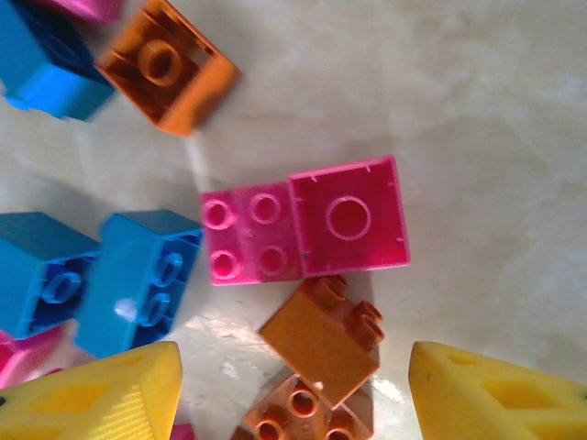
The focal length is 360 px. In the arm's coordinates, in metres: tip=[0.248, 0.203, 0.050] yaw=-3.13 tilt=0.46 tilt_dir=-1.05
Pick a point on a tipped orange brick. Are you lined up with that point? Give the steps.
Tipped orange brick: at (321, 340)
Where the gripper would land: (303, 346)
Error right in the image ≈ 0.005 m
Error up in the image ≈ 0.002 m
Image right, in the arm's axes = (cos(yaw), sin(yaw)) = (cos(-3.13), sin(-3.13)) = (-1.000, -0.012)
Image up, in the arm's axes = (-sin(yaw), cos(yaw)) = (0.012, -1.000)
Move = error right × image right + error up × image up = 0.005 × (-1.000, -0.012) + 0.002 × (0.012, -1.000) = (-0.005, -0.002) m
New position = tip + move = (0.248, 0.203) + (-0.005, -0.002) = (0.243, 0.201) m
Length of the move = √((-0.005)² + (-0.002)²) = 0.005 m
Lined up (within 0.02 m)? 0.005 < 0.02, so yes
